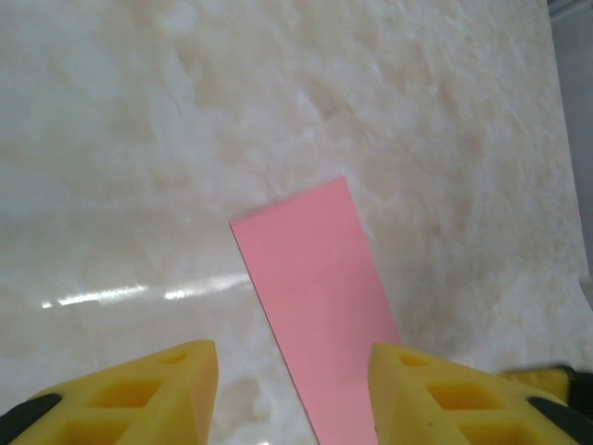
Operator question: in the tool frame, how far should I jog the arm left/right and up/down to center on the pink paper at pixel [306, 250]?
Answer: 0.3 in right; 1.6 in down
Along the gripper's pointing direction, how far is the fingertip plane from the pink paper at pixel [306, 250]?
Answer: approx. 5.0 in
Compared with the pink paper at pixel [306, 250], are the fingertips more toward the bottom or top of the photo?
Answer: bottom
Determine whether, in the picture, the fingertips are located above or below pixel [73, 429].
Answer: above
